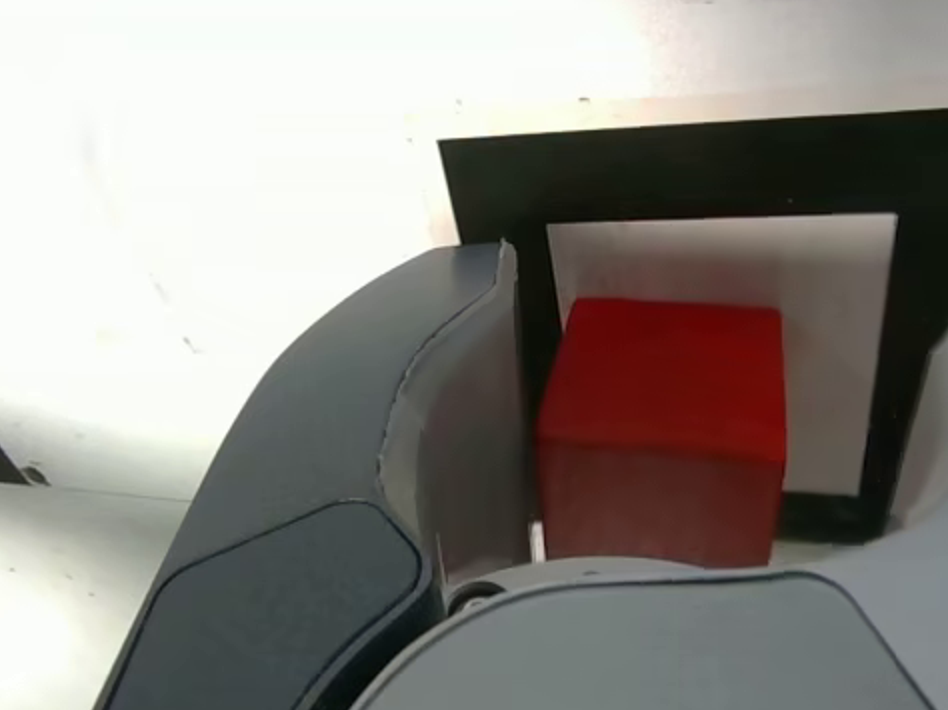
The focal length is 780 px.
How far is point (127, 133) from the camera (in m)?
0.160
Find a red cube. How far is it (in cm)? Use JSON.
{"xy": [661, 433], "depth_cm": 12.2}
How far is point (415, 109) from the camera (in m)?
0.141
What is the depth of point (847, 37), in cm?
11.7
